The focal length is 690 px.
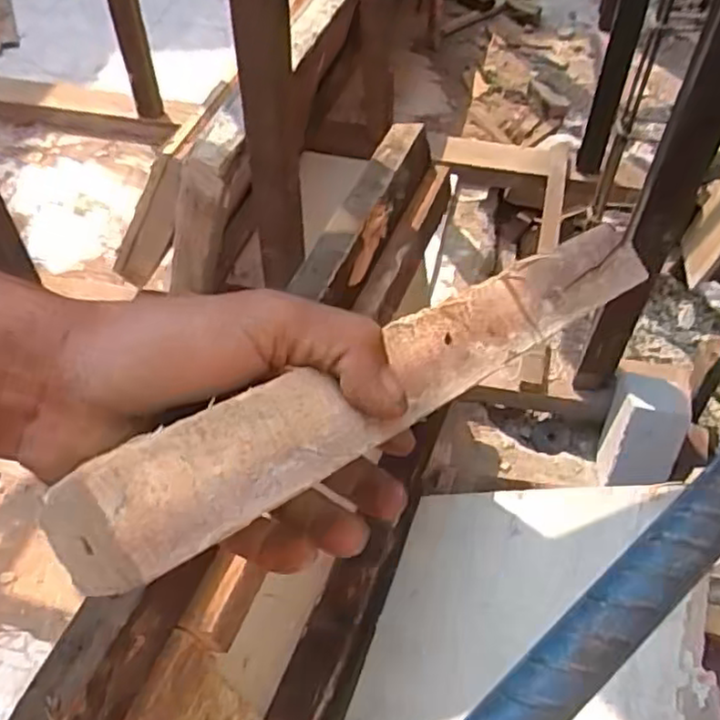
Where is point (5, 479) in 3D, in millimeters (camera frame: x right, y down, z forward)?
(-647, 219, 1263)

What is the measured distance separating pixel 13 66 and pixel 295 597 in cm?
203.9

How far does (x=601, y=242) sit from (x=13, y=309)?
0.29 m

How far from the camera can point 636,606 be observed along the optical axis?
0.656ft

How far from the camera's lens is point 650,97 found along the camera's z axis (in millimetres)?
2124

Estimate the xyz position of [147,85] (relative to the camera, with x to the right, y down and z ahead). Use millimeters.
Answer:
(-547, -706, 1792)

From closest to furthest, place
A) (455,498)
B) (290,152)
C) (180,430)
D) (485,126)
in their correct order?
(180,430) → (455,498) → (290,152) → (485,126)

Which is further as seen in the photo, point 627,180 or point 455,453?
point 627,180

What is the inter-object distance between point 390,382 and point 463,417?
3.767 feet

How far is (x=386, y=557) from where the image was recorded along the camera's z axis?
3.293 ft

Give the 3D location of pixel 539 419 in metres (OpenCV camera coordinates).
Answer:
(0.366, 0.122, 1.403)

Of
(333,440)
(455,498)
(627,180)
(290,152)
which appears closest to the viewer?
(333,440)

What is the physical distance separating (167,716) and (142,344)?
0.46 meters

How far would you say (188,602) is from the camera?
591mm

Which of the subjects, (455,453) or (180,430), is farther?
(455,453)

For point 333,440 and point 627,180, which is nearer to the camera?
point 333,440

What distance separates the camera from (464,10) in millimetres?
2556

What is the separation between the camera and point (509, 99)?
2.08 meters

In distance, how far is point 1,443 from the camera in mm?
220

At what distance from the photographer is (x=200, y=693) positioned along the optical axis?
1.993ft

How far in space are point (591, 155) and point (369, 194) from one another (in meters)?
1.17

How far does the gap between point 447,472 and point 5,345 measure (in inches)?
41.59

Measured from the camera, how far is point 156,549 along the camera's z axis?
18.6cm
